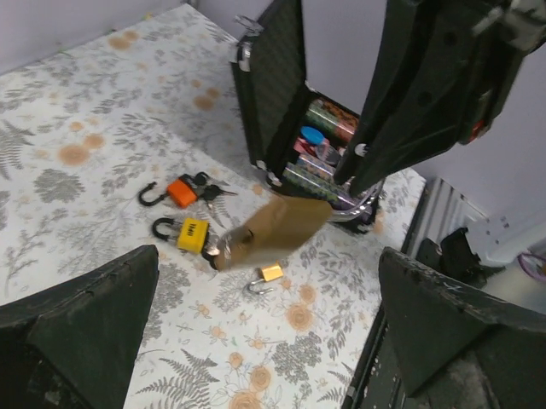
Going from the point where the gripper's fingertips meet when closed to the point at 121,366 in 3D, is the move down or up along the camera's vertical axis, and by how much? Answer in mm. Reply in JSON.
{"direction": "down", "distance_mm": 31}

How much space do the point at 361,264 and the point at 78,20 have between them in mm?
665

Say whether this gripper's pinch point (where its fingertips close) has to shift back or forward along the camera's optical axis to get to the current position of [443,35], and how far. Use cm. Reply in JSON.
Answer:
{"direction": "forward", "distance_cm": 2.8}

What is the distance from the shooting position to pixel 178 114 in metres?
0.67

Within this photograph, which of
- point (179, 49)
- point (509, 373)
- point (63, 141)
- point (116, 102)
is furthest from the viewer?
point (179, 49)

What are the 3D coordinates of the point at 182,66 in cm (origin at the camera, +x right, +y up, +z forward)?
(-18.4, 28.3, 74.8)

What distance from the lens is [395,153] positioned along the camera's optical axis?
23.1cm

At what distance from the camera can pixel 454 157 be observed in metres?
0.83

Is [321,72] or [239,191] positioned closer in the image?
[239,191]

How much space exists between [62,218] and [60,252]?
0.166 ft

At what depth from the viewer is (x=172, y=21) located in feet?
2.67

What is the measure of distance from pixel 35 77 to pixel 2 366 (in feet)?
2.20

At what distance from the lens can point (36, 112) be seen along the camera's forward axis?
1.827ft

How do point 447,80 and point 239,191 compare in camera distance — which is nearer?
point 447,80

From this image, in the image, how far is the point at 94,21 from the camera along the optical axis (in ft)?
2.24

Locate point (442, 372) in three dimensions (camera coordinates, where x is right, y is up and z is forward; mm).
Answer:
(44, -43, 93)

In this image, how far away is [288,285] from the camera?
56.3 cm

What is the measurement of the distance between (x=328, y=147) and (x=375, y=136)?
1.713 feet

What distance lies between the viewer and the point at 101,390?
101 mm

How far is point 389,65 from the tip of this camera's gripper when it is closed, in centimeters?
13.2

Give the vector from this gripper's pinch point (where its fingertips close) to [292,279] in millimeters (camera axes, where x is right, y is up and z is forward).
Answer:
(33, -96, 423)

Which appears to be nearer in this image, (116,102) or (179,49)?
(116,102)

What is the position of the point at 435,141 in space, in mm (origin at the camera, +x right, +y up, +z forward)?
(105, 40, 237)

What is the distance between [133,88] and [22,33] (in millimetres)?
178

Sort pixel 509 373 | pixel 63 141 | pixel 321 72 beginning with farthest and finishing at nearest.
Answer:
1. pixel 321 72
2. pixel 63 141
3. pixel 509 373

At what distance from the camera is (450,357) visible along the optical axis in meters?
0.09

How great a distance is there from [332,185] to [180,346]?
36.6 centimetres
